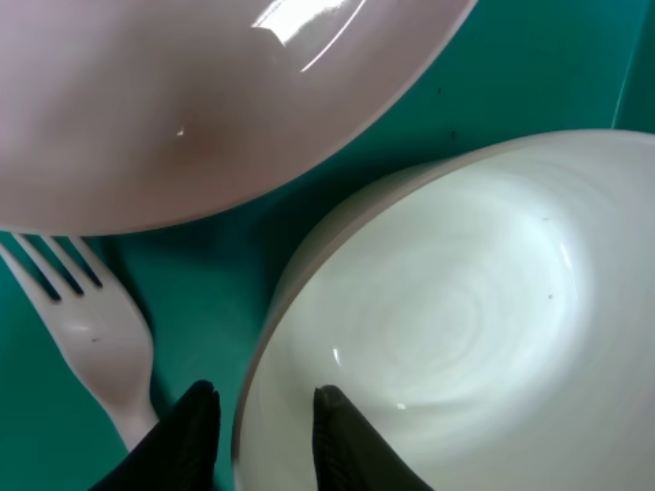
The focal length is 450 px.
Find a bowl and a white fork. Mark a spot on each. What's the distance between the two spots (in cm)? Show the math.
Bowl: pixel (489, 300), depth ≈ 12.3 cm
White fork: pixel (97, 328), depth ≈ 11.9 cm
Difference in the image plane ≈ 10.8 cm
Depth difference = 12.3 − 11.9 = 0.4 cm
Straight-line distance = √(difference in the image plane² + depth difference²) = √(10.8² + 0.4²) = 10.8 cm
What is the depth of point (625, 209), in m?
0.10
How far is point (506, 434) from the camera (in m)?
0.13
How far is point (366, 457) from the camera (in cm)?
6.3
